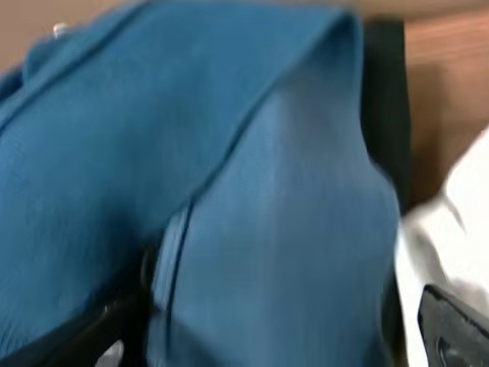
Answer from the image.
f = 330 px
How far vertically does the blue garment at pixel (168, 121) sit from the gripper's forward line, in the gripper's own frame? Tell me briefly.
Offset is 0.044 m up.
Say whether the arm needs to shift left or right to align with the blue garment at pixel (168, 121). Tell me briefly.
Left, I think.
How far ahead along the tool axis is the blue garment at pixel (168, 121) from the TCP? Tell me briefly.
I'd say 0.032 m.
